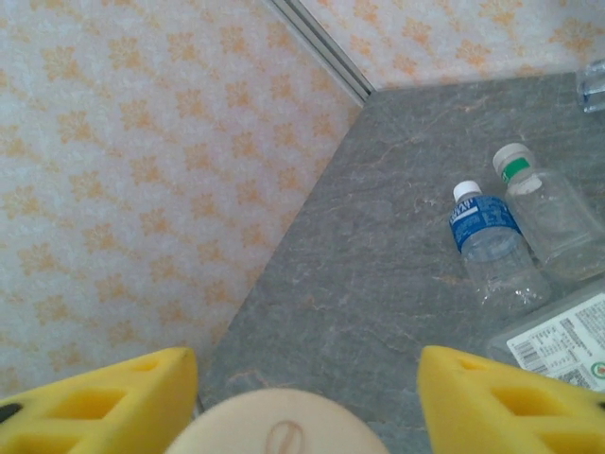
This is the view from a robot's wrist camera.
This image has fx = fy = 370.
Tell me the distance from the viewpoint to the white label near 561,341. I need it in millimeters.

About 292 mm

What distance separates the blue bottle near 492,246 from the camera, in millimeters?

About 365 mm

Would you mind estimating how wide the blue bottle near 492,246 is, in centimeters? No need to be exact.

About 6 cm

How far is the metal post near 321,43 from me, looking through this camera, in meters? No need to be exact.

About 0.74 m

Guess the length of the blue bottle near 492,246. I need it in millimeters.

About 160 mm

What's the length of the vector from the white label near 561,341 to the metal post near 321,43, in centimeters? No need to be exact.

About 66 cm

